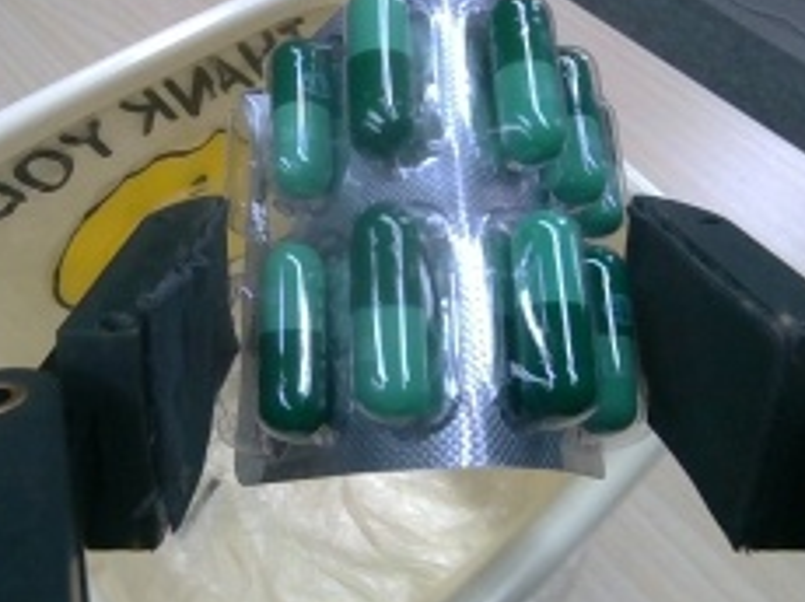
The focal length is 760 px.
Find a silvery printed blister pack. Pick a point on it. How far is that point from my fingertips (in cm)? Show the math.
Where the fingertips would meet: at (415, 254), depth ≈ 11.2 cm
Silvery printed blister pack: at (425, 187), depth ≈ 8.9 cm
Forward = object depth - fingertip depth = 8.9 - 11.2 = -2.3 cm
Right of the fingertips ≈ -0.1 cm
Down from the fingertips ≈ -1.0 cm
Total distance = √(forward² + right² + down²) = √((-2.3)² + (-0.1)² + (-1.0)²) = 2.5 cm
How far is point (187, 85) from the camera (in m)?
0.221
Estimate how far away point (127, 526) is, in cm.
7.1
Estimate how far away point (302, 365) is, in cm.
8.0
